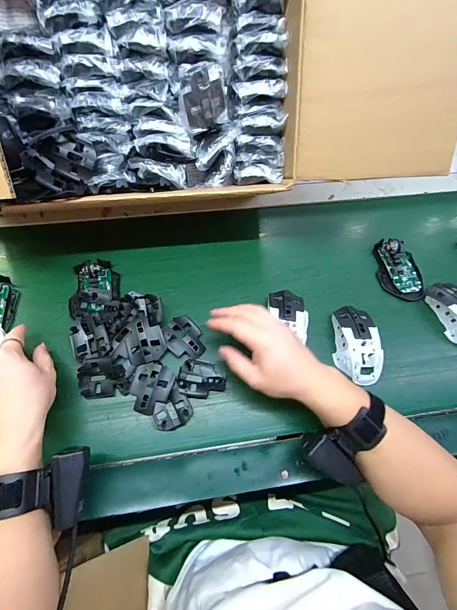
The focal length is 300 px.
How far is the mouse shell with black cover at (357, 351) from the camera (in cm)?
44.5
